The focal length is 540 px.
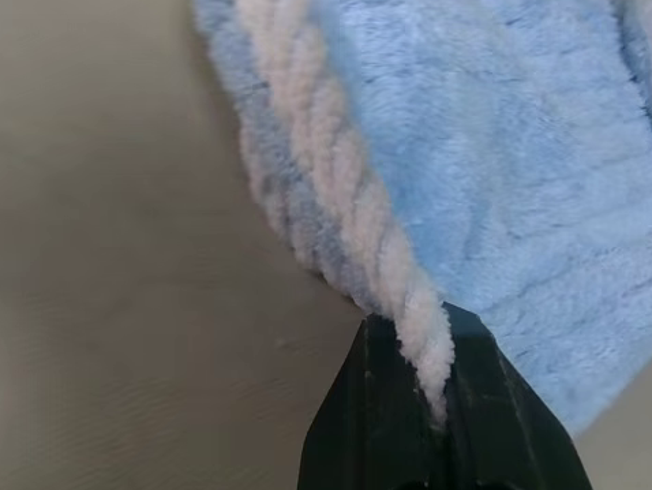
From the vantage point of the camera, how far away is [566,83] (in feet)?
0.461

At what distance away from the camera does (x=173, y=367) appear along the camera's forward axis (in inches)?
3.58

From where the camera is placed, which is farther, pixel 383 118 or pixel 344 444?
pixel 383 118

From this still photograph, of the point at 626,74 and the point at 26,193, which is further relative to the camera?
the point at 626,74

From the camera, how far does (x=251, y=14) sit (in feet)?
0.299

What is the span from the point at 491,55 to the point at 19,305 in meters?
0.108

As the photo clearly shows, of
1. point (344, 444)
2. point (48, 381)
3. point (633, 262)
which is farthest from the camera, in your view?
point (633, 262)

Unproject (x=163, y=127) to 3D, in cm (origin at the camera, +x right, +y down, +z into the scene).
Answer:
(-3.0, -2.2, 10.2)

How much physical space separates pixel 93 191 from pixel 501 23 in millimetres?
102

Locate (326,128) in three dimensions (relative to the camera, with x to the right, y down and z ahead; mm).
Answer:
(0, -18, 83)

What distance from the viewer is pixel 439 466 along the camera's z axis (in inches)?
2.49

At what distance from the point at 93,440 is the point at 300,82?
0.064 m

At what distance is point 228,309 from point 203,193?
0.86 inches

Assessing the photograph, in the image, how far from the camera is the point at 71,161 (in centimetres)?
9.6

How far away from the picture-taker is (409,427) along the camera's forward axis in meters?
0.062

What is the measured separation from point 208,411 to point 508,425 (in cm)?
5.1

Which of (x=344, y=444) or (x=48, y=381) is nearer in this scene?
(x=344, y=444)

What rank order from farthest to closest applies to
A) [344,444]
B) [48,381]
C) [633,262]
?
[633,262]
[48,381]
[344,444]

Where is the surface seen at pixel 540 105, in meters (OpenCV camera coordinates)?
(0.053, -0.034, 0.130)

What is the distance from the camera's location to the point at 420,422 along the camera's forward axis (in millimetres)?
62

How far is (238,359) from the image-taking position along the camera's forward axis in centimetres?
9.5

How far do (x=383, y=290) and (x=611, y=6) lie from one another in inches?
5.50

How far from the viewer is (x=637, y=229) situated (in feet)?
0.440
